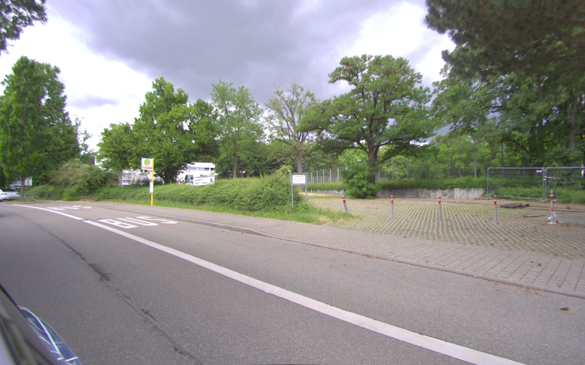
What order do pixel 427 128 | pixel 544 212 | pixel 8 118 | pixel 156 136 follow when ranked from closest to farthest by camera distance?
1. pixel 544 212
2. pixel 427 128
3. pixel 156 136
4. pixel 8 118

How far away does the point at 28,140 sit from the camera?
97.7 ft

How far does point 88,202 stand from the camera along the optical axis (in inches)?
1154

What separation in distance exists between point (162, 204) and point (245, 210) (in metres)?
9.29

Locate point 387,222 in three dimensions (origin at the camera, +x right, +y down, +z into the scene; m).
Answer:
(3.70, 1.48, 11.36)

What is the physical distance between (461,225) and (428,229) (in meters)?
1.51

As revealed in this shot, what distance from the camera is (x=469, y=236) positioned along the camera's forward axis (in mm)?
8150

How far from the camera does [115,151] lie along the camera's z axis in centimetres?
2700

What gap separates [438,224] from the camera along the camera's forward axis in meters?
10.4

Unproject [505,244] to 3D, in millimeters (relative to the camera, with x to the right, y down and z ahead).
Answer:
(5163, 1448, 7232)

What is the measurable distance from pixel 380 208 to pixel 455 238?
28.3 ft

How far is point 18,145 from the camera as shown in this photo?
29.7 metres

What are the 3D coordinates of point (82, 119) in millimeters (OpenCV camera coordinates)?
(-51299, -15173, 75989)

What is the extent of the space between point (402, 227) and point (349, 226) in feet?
5.50

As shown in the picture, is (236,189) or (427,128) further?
(427,128)

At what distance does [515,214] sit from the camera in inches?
476

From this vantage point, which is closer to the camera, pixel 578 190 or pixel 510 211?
pixel 510 211

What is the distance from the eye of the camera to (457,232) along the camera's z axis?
28.9 ft

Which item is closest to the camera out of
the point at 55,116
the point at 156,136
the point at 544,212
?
the point at 544,212

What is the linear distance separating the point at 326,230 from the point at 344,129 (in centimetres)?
1554

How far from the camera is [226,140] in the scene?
30810 millimetres

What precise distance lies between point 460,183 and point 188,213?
63.3 feet
